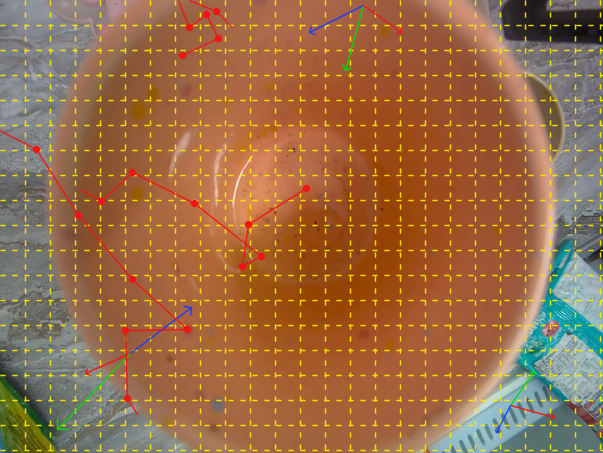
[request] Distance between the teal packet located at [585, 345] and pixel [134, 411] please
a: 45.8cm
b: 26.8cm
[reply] a: 45.8cm
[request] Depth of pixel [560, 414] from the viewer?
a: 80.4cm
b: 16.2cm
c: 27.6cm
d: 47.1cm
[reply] c: 27.6cm
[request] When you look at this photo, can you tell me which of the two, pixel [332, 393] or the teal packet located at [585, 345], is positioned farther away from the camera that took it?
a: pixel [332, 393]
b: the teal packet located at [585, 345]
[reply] b: the teal packet located at [585, 345]
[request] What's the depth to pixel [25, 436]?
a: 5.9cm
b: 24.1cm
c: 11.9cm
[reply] b: 24.1cm
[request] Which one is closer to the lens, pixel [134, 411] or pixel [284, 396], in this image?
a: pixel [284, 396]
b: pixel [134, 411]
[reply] a: pixel [284, 396]
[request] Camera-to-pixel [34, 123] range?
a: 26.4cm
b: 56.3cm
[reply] a: 26.4cm
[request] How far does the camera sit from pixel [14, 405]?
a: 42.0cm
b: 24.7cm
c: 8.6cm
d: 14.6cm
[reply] b: 24.7cm
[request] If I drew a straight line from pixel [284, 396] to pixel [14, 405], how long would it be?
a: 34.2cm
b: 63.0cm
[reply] a: 34.2cm
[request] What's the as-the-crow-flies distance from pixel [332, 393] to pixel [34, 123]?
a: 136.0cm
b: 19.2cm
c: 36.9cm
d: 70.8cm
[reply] c: 36.9cm
